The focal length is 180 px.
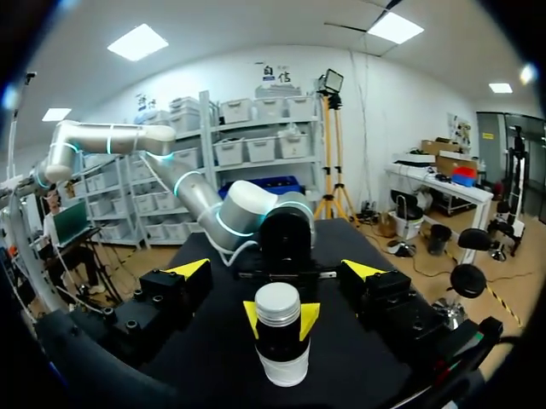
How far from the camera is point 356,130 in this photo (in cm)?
214.8

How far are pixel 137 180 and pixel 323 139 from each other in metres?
2.188

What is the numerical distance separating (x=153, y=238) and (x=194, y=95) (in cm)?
195.6

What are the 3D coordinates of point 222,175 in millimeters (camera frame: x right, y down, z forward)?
(-676, -308, 2138)

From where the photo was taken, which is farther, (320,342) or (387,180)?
(387,180)

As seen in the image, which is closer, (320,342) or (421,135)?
(320,342)

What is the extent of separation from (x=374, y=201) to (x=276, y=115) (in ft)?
6.197

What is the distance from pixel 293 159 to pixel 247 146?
463mm

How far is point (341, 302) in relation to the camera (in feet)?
1.091

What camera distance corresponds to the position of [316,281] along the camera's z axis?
0.705 ft

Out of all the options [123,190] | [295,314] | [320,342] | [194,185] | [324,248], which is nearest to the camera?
[295,314]

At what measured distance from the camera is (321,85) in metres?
1.403

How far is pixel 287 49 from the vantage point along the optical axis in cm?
179.7

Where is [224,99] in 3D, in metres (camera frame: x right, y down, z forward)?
(-0.675, -1.313, 1.990)

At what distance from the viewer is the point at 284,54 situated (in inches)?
71.81

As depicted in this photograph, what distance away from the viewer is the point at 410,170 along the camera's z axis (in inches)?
63.74

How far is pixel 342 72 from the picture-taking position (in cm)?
190.6

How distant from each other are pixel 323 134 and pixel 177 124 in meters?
1.536

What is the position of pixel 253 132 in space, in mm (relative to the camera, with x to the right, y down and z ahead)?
(-281, -827, 2054)

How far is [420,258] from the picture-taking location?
1348 millimetres

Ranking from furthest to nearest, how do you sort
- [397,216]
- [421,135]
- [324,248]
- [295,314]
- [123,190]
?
[421,135] → [123,190] → [397,216] → [324,248] → [295,314]

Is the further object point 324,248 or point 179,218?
point 179,218

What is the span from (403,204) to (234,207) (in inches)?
60.27
